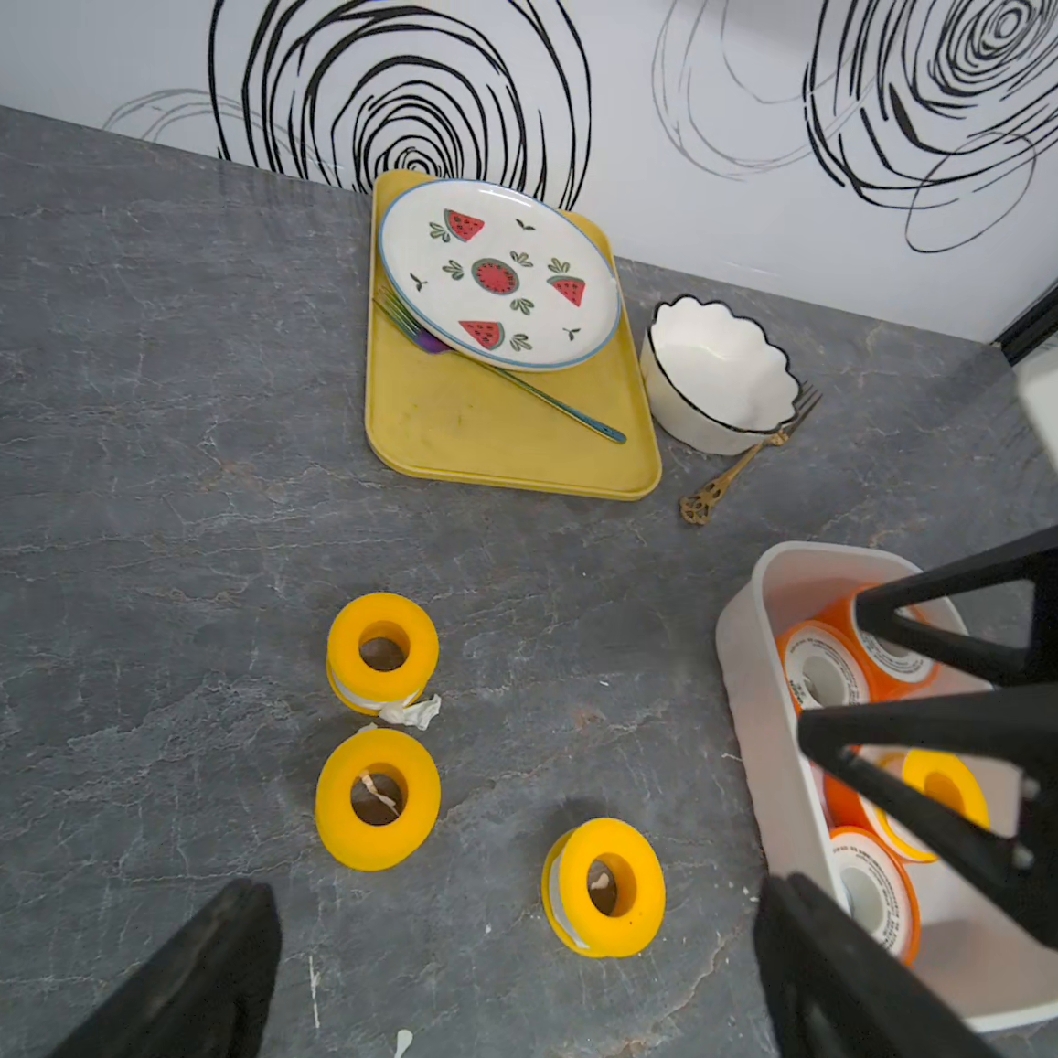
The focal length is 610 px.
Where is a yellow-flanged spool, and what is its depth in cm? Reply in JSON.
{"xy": [596, 935], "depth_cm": 29.0}
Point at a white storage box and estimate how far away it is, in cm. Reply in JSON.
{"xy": [992, 973], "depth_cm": 33.9}
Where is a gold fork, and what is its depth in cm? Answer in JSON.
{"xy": [694, 508], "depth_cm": 47.1}
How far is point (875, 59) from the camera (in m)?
0.52
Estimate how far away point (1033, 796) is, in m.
0.16
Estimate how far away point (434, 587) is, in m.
0.38
